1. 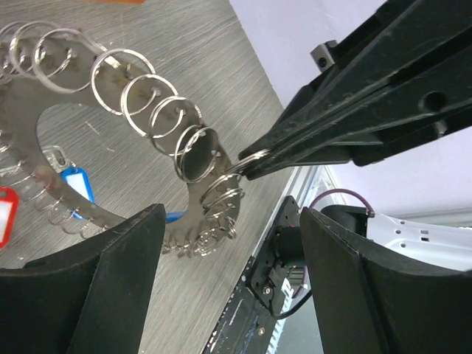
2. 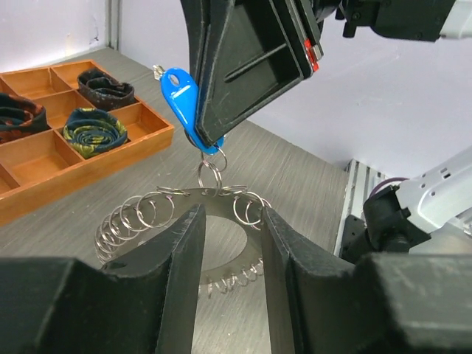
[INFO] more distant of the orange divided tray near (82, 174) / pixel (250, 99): The orange divided tray near (82, 174).
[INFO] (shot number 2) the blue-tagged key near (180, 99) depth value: 143 millimetres.
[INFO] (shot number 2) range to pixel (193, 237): 109 millimetres.
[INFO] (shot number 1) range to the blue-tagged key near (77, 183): 258 millimetres.
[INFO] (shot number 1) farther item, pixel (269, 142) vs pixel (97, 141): Pixel (97, 141).
